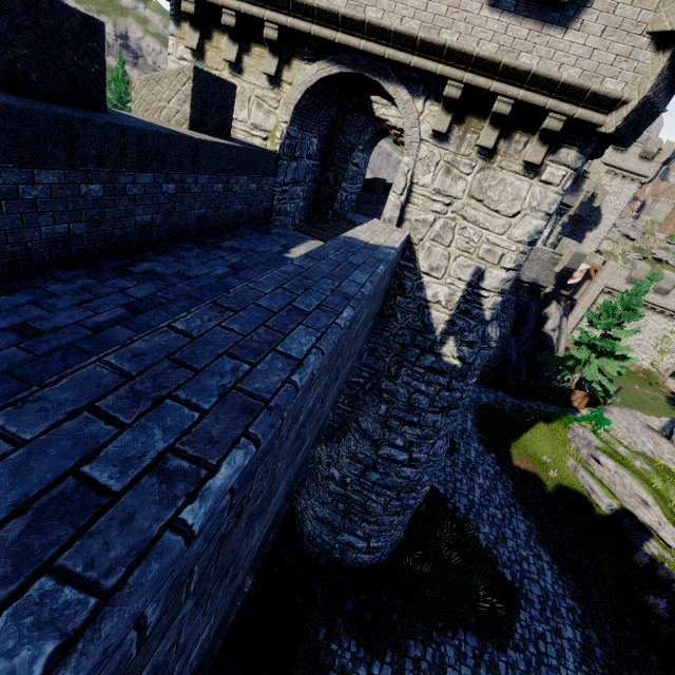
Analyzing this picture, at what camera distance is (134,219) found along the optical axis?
4.91 meters

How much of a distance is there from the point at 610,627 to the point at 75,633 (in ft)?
63.4

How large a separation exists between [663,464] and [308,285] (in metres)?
26.6

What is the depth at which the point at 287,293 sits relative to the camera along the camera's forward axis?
2.97 meters

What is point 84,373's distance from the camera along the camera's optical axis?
61.0 inches

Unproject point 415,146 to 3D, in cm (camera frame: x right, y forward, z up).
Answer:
(170, 739, 419)

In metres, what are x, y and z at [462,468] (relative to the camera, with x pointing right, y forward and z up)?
(6.56, 17.70, -6.89)

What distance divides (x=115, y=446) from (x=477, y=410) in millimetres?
24401

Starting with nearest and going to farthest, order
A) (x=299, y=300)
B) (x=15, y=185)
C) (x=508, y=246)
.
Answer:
(x=299, y=300), (x=15, y=185), (x=508, y=246)

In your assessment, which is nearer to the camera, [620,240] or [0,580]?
[0,580]

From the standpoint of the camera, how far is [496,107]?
6.51 metres

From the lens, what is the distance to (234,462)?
1394 mm

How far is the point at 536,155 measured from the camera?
6.79 meters

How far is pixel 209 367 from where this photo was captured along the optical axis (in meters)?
1.84

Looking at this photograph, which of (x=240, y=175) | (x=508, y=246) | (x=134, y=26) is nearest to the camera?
(x=240, y=175)

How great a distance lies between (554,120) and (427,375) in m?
6.15

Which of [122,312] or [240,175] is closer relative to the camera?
[122,312]

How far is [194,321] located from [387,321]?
7451 millimetres

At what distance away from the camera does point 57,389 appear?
1.43 m

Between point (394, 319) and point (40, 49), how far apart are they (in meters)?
7.76

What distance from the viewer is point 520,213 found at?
24.3ft

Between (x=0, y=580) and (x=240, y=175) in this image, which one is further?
(x=240, y=175)

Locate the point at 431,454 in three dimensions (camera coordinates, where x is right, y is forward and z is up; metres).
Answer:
(2.89, 10.32, -3.56)
